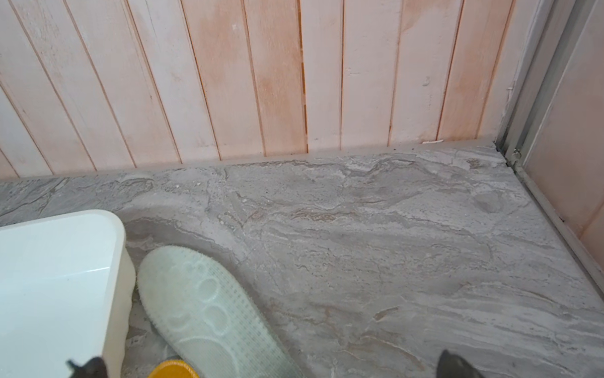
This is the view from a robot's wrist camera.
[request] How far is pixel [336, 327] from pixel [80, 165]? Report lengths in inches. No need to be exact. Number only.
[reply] 19
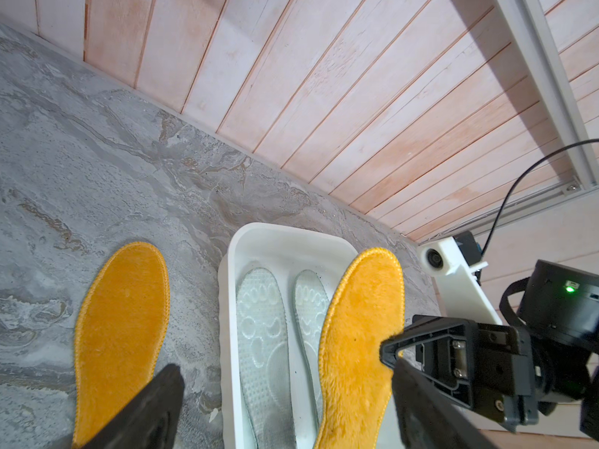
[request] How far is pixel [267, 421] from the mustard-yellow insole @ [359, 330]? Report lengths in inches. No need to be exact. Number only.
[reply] 7
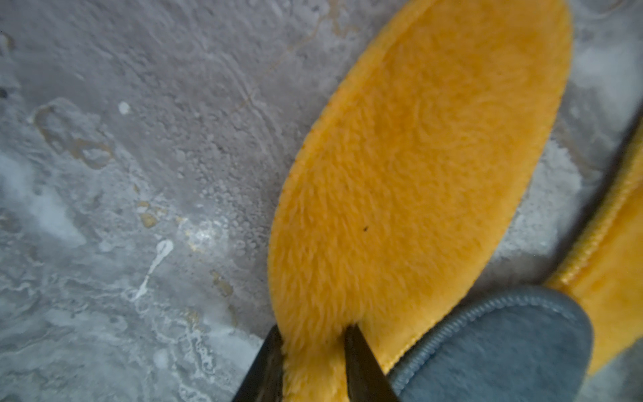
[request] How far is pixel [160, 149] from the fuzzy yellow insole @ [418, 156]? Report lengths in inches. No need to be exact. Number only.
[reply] 3
